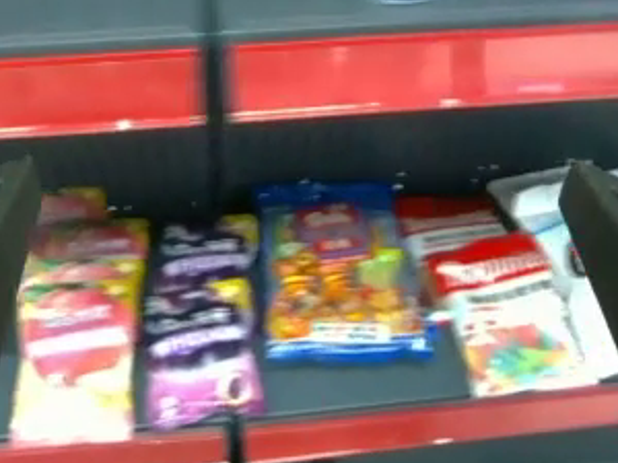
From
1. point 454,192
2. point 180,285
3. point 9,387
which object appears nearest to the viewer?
point 9,387

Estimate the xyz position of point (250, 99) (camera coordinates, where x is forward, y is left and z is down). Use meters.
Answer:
(0.369, 0.033, -0.072)

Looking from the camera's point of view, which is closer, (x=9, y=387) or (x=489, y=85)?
(x=489, y=85)

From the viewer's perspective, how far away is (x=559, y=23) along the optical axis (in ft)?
1.247

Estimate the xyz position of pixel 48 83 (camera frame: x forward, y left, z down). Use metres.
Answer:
(0.348, 0.138, -0.078)

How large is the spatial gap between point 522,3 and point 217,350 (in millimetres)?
447

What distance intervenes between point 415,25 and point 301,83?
0.068 meters

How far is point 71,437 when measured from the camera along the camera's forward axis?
0.641 metres

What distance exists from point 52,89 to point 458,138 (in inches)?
23.28

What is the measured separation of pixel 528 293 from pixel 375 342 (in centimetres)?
17.8

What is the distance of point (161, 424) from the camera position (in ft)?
2.137

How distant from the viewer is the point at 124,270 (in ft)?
2.425

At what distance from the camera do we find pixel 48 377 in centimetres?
66.0

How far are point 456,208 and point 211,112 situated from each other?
53.6 centimetres

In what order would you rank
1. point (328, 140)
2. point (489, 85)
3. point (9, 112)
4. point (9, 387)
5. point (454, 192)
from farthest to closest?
point (454, 192) → point (328, 140) → point (9, 387) → point (489, 85) → point (9, 112)

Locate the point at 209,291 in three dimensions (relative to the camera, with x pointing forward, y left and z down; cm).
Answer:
(74.0, 11.1, 6.5)

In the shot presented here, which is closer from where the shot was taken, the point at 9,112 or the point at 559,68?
the point at 9,112

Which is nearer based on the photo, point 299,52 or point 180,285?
point 299,52

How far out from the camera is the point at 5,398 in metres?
0.657

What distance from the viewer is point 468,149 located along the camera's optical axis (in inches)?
33.97

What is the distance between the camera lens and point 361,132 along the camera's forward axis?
81.1cm

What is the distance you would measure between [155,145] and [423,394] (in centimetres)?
39.3

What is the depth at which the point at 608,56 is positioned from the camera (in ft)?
1.284
